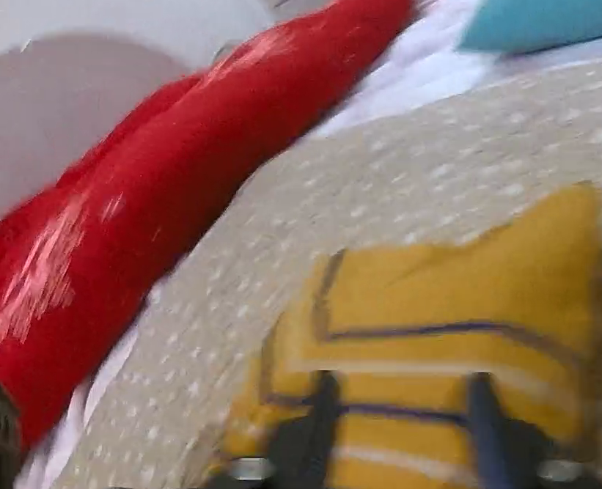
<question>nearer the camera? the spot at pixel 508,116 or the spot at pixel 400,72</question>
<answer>the spot at pixel 508,116</answer>
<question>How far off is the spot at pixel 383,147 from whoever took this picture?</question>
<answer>~51.7 cm</answer>
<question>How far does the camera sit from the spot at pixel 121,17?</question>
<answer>~158.6 cm</answer>
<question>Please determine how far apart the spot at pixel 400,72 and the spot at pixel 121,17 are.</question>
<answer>~137.9 cm</answer>
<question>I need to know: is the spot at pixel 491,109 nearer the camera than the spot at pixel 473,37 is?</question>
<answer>yes</answer>
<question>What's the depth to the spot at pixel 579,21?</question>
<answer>~45.8 cm</answer>
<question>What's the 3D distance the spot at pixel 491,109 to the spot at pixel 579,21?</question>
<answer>~21.6 cm</answer>
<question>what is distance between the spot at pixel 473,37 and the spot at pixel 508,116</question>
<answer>~22.8 cm</answer>
